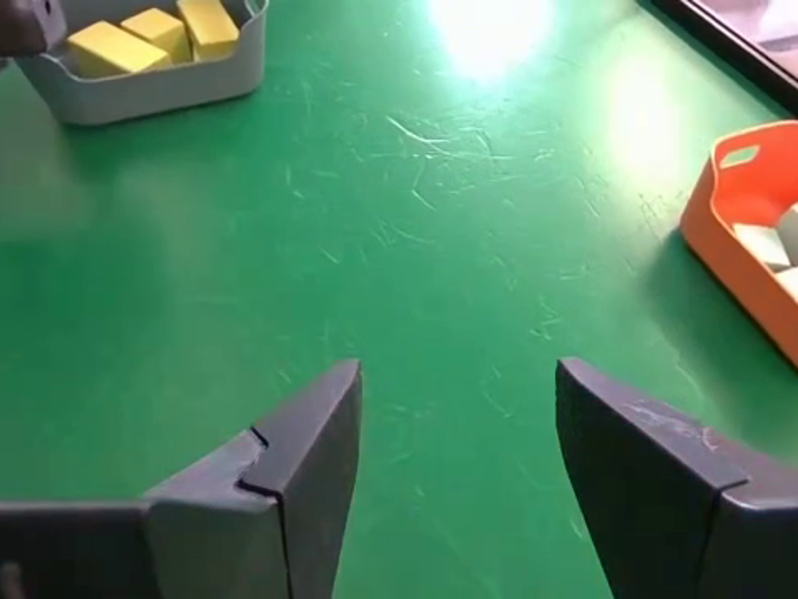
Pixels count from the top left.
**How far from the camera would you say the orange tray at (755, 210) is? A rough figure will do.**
approximately 36 centimeters

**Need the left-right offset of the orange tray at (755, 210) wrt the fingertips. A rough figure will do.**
right 21 centimeters

